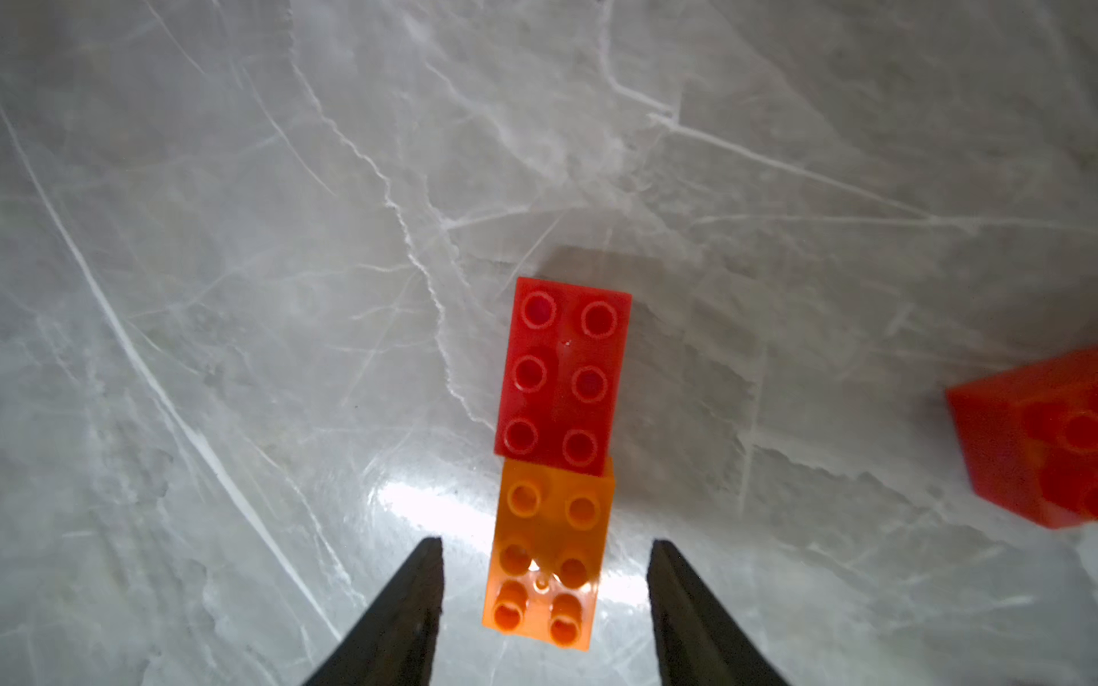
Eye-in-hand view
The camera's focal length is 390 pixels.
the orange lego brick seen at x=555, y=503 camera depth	0.107 m
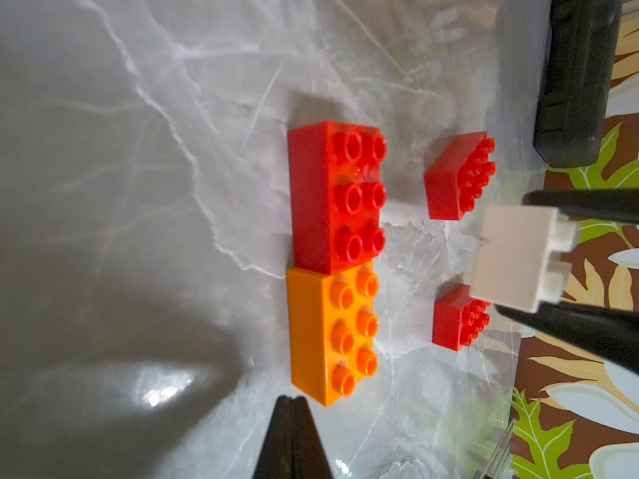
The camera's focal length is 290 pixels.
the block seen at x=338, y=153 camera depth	0.094 m
